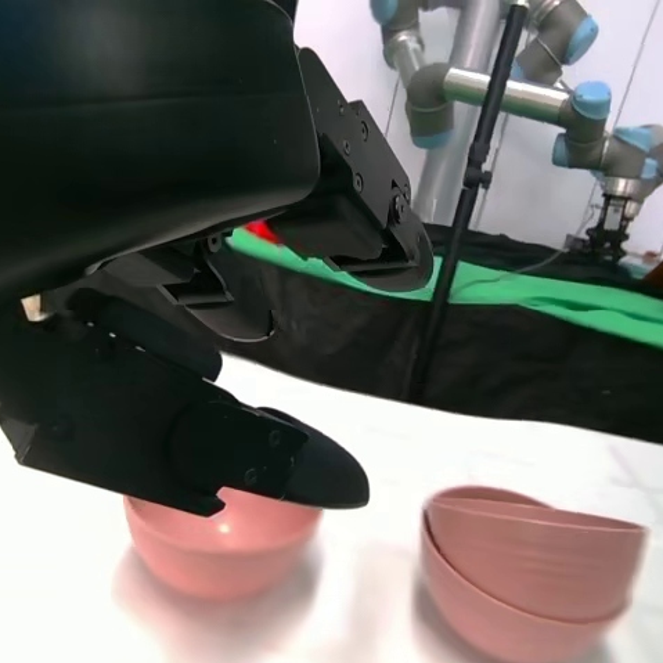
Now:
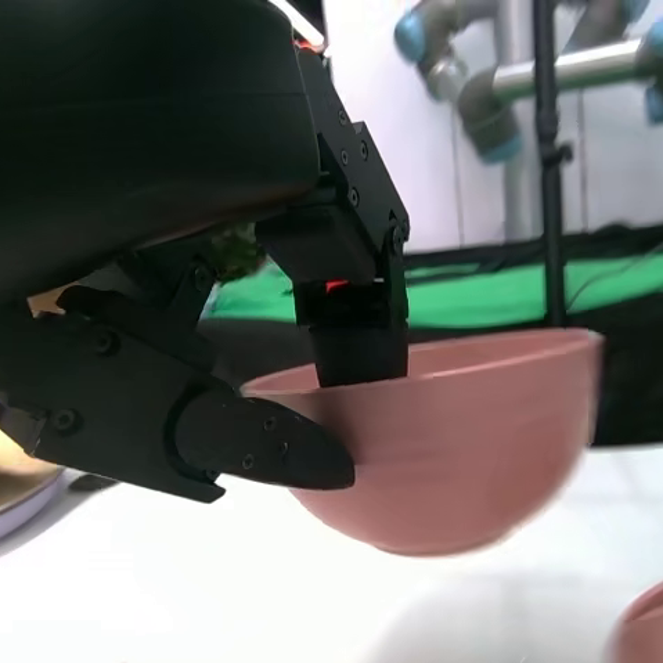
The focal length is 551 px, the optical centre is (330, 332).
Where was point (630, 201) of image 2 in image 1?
[518, 214]
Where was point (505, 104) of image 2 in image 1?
[449, 100]
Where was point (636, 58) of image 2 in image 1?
[560, 107]
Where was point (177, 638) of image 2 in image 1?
hidden
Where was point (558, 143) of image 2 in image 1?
[484, 168]
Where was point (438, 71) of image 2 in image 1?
[399, 39]
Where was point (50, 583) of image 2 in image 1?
hidden
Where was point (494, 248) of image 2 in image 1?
hidden
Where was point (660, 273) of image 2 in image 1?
[521, 291]
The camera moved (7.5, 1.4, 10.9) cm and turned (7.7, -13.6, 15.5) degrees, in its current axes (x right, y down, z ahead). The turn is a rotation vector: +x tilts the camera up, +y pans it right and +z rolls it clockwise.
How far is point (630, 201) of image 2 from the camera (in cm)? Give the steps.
Same point in image 1: (518, 214)
Lens distortion: small
Without the rotation = (518, 214) rotated by (-7.7, 13.6, -15.5) degrees = (637, 213)
Shift in y = 213 - 201 = 12 px
Pixels from centre = 213 - 332 = -119 px
Depth = (focal length × move down - pixels from centre × move ahead) / shift = (551 × 1.4 - (-119) × 10.9) / 12 = (771.4 - (-1297.1)) / 12 = 2068.5 / 12 = 172.4 cm
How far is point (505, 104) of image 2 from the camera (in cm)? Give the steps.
Same point in image 1: (449, 100)
Lens distortion: small
Without the rotation = (449, 100) rotated by (-7.7, 13.6, -15.5) degrees = (524, 129)
Shift in y = 129 - 104 = 25 px
Pixels from centre = 129 - 332 = -203 px
Depth = (focal length × move down - pixels from centre × move ahead) / shift = (551 × 1.4 - (-203) × 10.9) / 25 = (771.4 - (-2212.7)) / 25 = 2984.1 / 25 = 119.4 cm
